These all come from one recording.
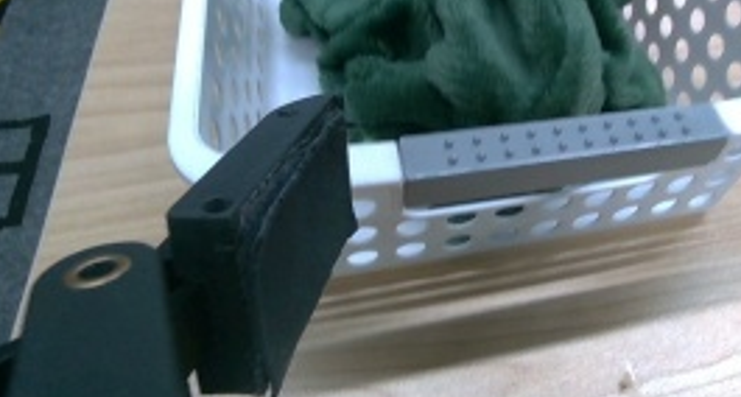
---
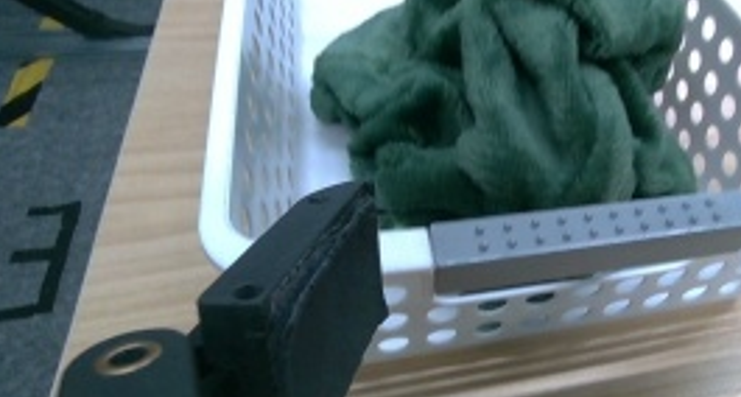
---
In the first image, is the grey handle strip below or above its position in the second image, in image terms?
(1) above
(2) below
1
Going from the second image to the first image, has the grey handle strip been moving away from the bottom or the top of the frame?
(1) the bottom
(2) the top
1
